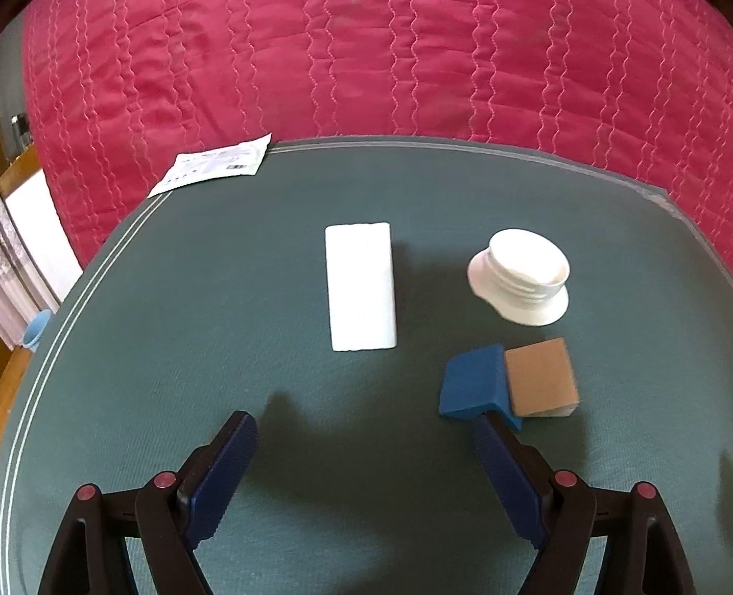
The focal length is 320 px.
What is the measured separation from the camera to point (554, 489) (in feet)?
0.203

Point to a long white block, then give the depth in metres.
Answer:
(360, 286), 0.142 metres

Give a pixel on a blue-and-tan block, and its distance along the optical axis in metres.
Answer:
[511, 382], 0.111 metres

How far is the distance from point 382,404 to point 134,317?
6.94 inches

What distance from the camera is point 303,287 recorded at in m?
0.184

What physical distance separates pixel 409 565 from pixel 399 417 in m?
0.063

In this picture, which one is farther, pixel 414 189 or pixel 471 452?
pixel 414 189

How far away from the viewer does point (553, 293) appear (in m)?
0.152

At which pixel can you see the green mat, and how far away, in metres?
(274, 255), 0.206 metres

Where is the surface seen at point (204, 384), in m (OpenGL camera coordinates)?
(-0.082, -0.042, -0.139)

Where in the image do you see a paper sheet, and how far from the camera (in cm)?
(212, 166), 32.1 cm

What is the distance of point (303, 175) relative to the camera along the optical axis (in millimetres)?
292

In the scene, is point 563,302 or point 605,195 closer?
point 563,302

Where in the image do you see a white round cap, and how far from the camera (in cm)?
[519, 275], 15.1 cm

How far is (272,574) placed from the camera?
0.260 feet

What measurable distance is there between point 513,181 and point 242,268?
0.267 m

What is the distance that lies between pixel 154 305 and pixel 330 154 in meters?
0.244

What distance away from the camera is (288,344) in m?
0.155

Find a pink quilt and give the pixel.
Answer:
[365,46]

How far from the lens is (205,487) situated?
0.064 metres

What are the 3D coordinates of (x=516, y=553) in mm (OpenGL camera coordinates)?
(59, -97, -80)

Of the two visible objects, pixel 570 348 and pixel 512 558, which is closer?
pixel 512 558

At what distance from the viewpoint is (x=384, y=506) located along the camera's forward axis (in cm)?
10.0
